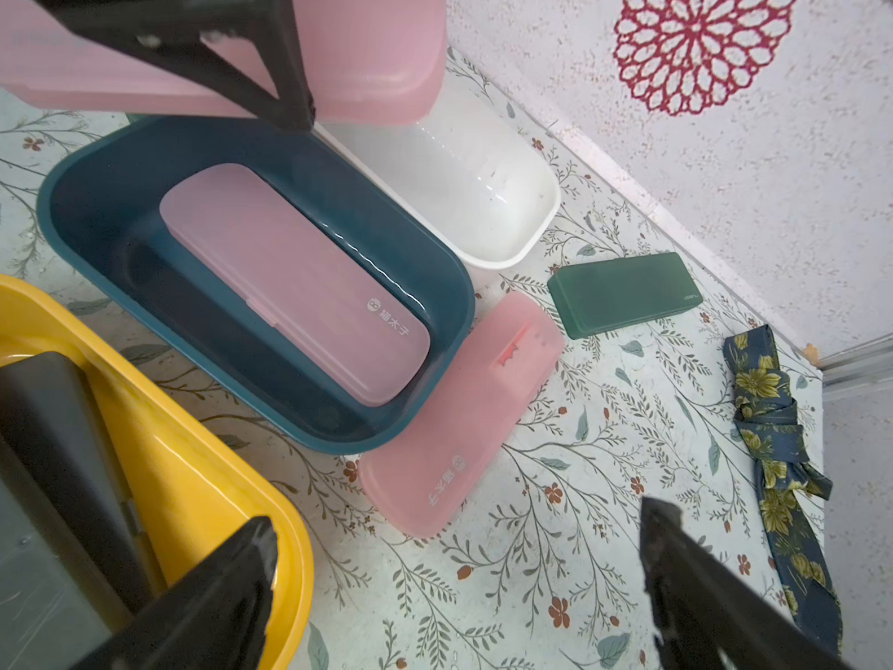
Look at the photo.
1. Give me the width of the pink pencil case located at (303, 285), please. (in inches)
3.1 in
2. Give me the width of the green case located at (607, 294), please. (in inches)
2.8 in
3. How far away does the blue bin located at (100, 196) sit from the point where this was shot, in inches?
9.4 in
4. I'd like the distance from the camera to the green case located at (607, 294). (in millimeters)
402 mm
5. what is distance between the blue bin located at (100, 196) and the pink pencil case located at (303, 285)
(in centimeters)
12.8 cm
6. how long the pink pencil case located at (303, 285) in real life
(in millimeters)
219 mm
